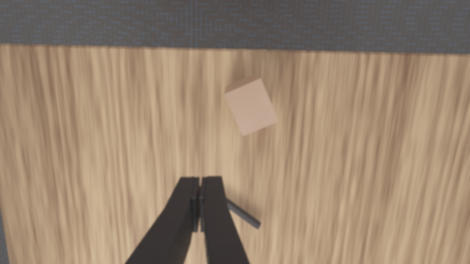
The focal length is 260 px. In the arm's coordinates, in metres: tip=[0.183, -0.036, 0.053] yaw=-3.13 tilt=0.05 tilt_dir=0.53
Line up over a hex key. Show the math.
Hex key: pixel (243, 214)
Where the gripper would land: (217, 117)
Offset right in the picture ~ 0.023 m
Offset up in the picture ~ -0.096 m
Picture right, in the arm's axes = (cos(yaw), sin(yaw)) = (cos(-3.13), sin(-3.13)) = (-1.000, -0.012)
Picture up, in the arm's axes = (-sin(yaw), cos(yaw)) = (0.012, -1.000)
Move = offset right * picture right + offset up * picture up = 0.023 * (-1.000, -0.012) + (-0.096) * (0.012, -1.000) = (-0.024, 0.096) m
Goal = tip + move = (0.183, -0.036) + (-0.024, 0.096) = (0.159, 0.060) m
Distance to move = sqrt((-0.024)**2 + 0.096**2) = 0.099 m
Lined up already (within 0.02 m)? 0.099 >= 0.02, so no
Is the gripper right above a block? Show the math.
Block: pixel (250, 104)
Where the gripper would land: (217, 117)
Offset right in the picture ~ 0.027 m
Offset up in the picture ~ 0.022 m
Picture right, in the arm's axes = (cos(yaw), sin(yaw)) = (cos(-3.13), sin(-3.13)) = (-1.000, -0.012)
Picture up, in the arm's axes = (-sin(yaw), cos(yaw)) = (0.012, -1.000)
Move = offset right * picture right + offset up * picture up = 0.027 * (-1.000, -0.012) + 0.022 * (0.012, -1.000) = (-0.027, -0.022) m
Goal = tip + move = (0.183, -0.036) + (-0.027, -0.022) = (0.156, -0.058) m
Distance to move = sqrt((-0.027)**2 + (-0.022)**2) = 0.035 m
Lined up (within 0.02 m)? 0.035 >= 0.02, so no
